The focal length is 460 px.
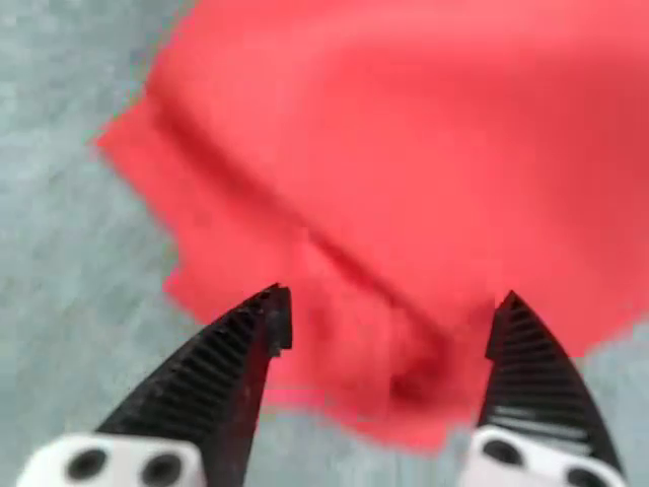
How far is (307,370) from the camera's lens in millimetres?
180

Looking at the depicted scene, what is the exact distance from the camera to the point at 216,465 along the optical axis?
8.0 cm

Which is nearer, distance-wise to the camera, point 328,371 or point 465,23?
point 465,23

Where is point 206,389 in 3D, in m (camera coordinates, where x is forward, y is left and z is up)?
(0.092, 0.022, -0.030)

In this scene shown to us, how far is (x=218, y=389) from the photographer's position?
3.62 inches

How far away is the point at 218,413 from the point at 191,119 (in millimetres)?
97

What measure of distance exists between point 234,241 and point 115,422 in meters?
0.088

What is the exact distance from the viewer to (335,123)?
0.145 metres

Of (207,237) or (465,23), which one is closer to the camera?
(465,23)

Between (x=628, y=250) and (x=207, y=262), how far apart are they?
0.481ft

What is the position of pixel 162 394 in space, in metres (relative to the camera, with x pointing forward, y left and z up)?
(0.089, 0.030, -0.030)

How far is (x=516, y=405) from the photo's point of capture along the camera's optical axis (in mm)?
87

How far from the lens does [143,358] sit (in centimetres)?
18.6

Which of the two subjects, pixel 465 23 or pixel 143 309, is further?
pixel 143 309

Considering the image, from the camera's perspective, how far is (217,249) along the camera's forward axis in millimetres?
165

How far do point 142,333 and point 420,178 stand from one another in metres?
0.121

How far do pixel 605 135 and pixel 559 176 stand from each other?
0.061 ft

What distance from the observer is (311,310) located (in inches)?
6.64

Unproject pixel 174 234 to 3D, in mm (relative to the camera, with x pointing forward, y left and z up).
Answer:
(165, 52, 1)

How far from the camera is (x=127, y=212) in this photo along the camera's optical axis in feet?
0.536
